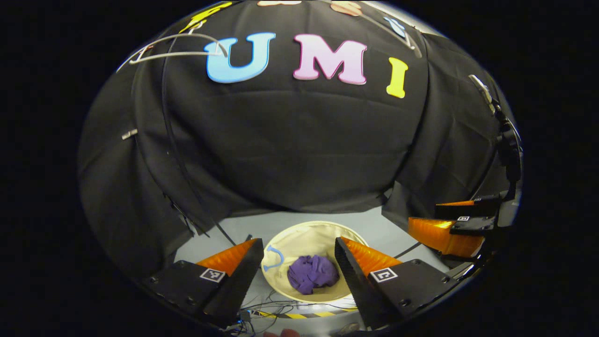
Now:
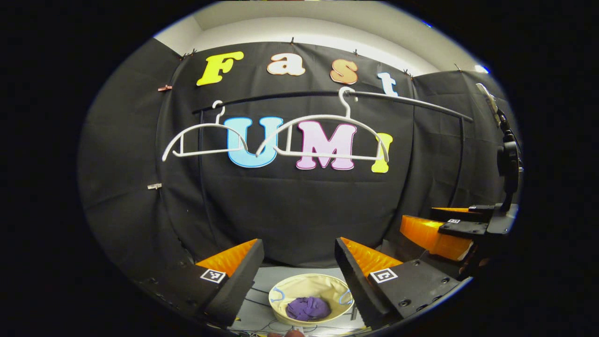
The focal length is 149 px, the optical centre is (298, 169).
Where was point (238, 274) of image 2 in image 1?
on the gripper
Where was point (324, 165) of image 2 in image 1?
[329, 76]
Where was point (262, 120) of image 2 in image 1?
[250, 37]
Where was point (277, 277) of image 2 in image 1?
[274, 227]
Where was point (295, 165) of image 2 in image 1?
[292, 75]
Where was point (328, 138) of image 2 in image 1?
[333, 50]
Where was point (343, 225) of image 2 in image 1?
[352, 155]
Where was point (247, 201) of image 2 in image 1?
[232, 124]
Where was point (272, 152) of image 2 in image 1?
[262, 62]
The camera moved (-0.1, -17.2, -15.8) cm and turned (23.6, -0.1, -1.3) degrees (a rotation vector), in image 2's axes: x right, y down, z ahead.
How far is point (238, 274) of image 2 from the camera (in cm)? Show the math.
In image 1: it moves with the camera, so can't triangulate
Estimated depth ≈ 7.5 cm
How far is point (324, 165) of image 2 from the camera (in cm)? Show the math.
In image 1: (329, 76)
Lens distortion: too large to triangulate
Estimated depth ≈ 78.4 cm
